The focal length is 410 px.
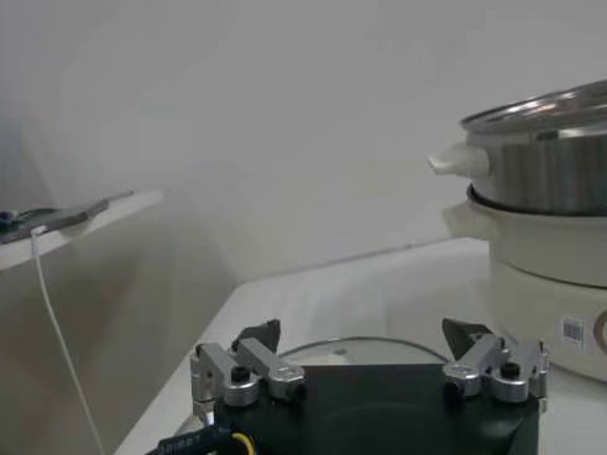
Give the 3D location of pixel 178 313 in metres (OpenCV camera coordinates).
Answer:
(-0.247, 0.171, 0.833)

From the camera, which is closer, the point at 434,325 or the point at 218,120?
the point at 434,325

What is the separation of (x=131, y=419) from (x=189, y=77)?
73.5cm

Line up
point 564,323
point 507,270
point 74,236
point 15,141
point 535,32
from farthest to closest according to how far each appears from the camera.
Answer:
point 15,141, point 535,32, point 74,236, point 507,270, point 564,323

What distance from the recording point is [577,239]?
0.883 ft

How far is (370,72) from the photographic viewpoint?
655 mm

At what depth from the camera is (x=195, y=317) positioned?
82.9 centimetres

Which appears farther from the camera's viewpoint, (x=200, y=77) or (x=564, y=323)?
(x=200, y=77)

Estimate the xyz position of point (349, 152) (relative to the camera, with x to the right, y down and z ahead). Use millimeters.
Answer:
(80, -129, 696)

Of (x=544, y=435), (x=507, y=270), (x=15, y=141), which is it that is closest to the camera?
(x=544, y=435)

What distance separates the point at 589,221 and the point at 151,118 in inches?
27.05

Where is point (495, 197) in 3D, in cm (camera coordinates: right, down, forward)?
(16.5, -2.6, 33.5)

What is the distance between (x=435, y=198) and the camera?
0.694 metres

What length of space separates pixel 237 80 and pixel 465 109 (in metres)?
0.381

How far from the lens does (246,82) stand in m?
0.693

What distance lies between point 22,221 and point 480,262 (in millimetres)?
624

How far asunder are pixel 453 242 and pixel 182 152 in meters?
0.502

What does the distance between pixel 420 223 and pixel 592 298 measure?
0.440 meters

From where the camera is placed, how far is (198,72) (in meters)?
0.701

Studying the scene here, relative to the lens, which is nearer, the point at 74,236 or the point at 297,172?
the point at 74,236

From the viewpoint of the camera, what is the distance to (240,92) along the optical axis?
0.699 metres

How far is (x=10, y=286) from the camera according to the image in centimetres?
86.6

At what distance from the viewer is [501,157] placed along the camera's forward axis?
1.018 feet
